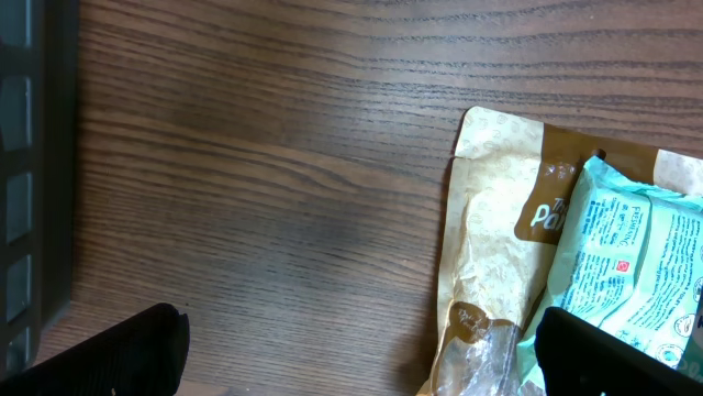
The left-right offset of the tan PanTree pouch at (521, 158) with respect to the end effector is 9.0 centimeters to the right.
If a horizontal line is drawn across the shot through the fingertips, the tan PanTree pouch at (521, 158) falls above it.
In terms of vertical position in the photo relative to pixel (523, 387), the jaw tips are further up.
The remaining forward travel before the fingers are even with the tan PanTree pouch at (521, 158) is 10.7 centimeters.
